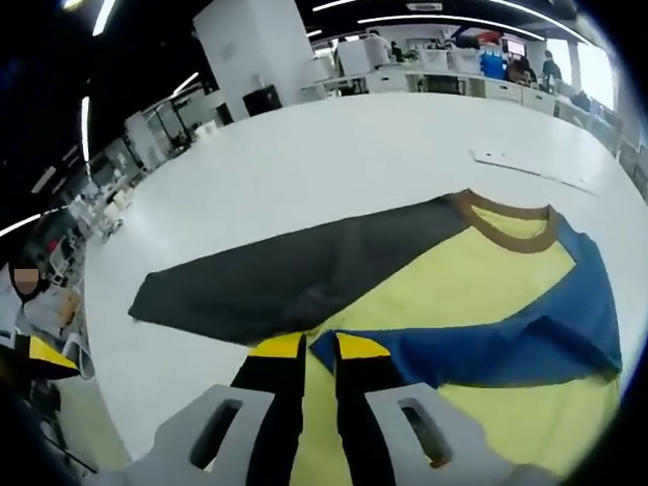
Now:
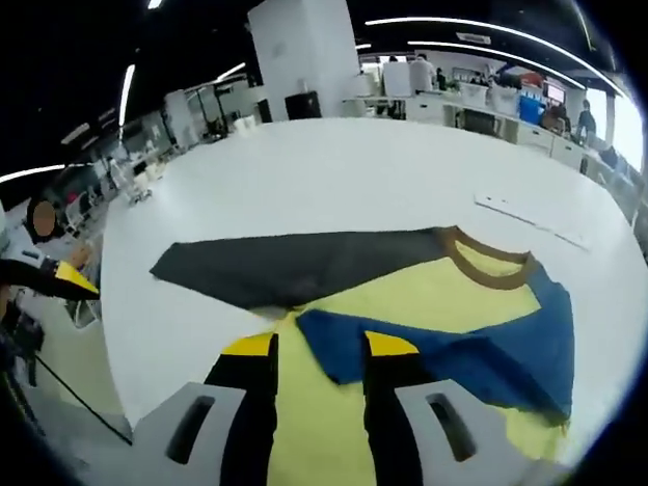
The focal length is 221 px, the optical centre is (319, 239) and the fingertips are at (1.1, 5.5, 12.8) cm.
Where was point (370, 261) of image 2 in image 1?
[385, 249]
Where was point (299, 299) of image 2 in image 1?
[307, 318]
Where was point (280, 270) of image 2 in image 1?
[274, 283]
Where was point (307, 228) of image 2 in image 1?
[296, 225]
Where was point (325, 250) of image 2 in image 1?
[325, 247]
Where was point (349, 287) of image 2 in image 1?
[367, 288]
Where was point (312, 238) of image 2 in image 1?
[304, 235]
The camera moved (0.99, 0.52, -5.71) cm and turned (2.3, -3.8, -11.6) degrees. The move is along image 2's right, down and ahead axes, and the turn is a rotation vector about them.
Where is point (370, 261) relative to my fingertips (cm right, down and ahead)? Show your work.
In image 1: (385, 249)
Lens distortion: small
Corrected for the turn = (385, 249) rotated by (-2.3, 3.8, 11.6) degrees = (397, 273)
Disparity in x = 397 - 370 = 27 px
Pixels from centre = 397 - 319 = 78 px
Depth = (focal length * move right - pixels from centre * move ahead) / disparity = (221 * 0.99 - 78 * (-5.71)) / 27 = (218.79 - (-445.38)) / 27 = 664.17 / 27 = 24.6 cm
Right of the camera = (x - centre x) * depth / focal length = (370 - 319) * 24.6 / 221 = 5.7 cm
Down from the camera = (y - centre y) * depth / focal length = (261 - 239) * 24.6 / 221 = 2.4 cm
From the fingertips = (right, down, depth) - fingertips = (5.7, 2.4, 24.6) - (1.1, 5.5, 12.8) = (4.6, -3.1, 11.8) cm
Between the fingers? no
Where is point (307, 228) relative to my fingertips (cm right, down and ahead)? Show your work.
In image 1: (296, 225)
Lens distortion: small
Corrected for the turn = (296, 225) rotated by (-2.3, 3.8, 11.6) degrees = (313, 231)
Disparity in x = 313 - 307 = 6 px, too small to triangulate
Depth ~ 32.3 cm
Right of the camera = (x - centre x) * depth / focal length = (307 - 319) * 32.3 / 221 = -1.8 cm
Down from the camera = (y - centre y) * depth / focal length = (228 - 239) * 32.3 / 221 = -1.6 cm
From the fingertips = (right, down, depth) - fingertips = (-1.8, -1.6, 32.3) - (1.1, 5.5, 12.8) = (-2.9, -7.1, 19.5) cm
Between the fingers? no
